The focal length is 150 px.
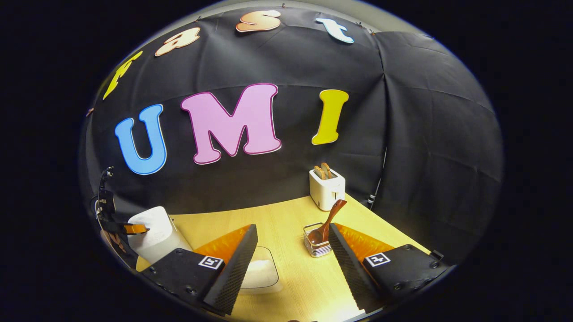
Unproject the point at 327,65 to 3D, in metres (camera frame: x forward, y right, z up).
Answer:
(0.477, 0.176, 0.495)

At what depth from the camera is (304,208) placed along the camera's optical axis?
67.5 centimetres

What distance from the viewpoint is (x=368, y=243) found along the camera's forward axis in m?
0.087

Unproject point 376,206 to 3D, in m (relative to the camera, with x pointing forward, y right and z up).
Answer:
(0.762, 0.567, -0.298)

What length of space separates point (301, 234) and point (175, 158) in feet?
1.965

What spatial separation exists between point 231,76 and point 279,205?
696 mm

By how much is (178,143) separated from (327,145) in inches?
26.17

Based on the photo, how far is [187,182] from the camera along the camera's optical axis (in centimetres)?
52.1

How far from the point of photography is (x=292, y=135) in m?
0.593

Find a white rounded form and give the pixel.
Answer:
(154, 235)

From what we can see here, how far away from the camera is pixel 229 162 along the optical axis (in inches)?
21.59

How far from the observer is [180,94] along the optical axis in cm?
35.3

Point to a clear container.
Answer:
[269,285]

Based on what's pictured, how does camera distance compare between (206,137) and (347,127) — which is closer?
(206,137)

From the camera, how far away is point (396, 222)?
0.612 metres

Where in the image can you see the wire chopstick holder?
(318,248)

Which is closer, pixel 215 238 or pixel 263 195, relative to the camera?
pixel 215 238

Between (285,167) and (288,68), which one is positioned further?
(285,167)

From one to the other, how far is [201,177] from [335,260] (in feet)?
2.025

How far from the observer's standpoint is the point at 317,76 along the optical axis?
491 mm
